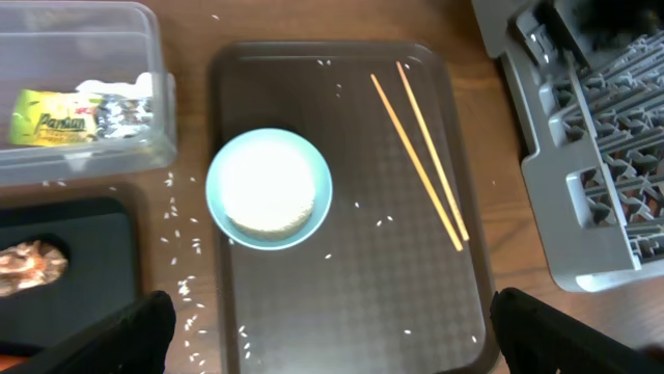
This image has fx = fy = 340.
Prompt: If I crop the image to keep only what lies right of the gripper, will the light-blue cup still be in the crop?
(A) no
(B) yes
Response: (A) no

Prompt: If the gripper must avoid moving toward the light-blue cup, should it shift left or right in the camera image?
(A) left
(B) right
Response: (B) right

